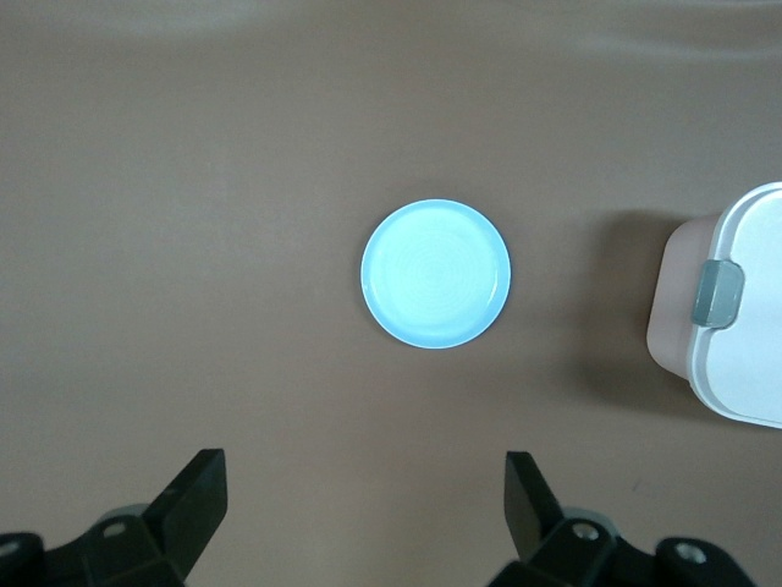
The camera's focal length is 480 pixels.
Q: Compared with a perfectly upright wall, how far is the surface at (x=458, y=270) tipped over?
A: 88 deg
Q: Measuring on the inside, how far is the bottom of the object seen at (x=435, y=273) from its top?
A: 1.2 cm
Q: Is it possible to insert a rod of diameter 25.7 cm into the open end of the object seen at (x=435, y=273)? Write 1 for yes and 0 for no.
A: 0
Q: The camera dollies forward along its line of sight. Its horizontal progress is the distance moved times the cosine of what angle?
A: 86 deg
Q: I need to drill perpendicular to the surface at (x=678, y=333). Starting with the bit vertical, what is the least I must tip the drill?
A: 76 deg
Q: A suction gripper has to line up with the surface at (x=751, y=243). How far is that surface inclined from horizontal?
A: 2 deg
